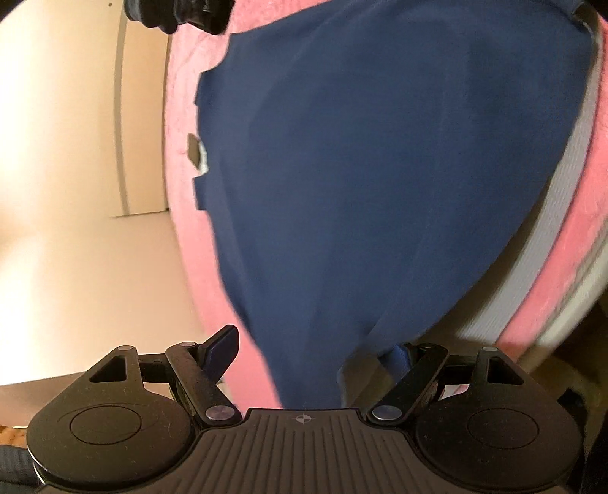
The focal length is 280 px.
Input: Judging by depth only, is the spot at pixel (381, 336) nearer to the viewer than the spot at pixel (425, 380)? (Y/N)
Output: N
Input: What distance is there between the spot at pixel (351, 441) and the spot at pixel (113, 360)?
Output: Roughly 7.5 cm.
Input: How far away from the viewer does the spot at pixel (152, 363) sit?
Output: Maybe 7.9 cm.
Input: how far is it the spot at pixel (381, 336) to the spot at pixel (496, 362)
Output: 5.9 cm or so.
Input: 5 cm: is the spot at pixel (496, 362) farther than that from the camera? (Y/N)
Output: Y
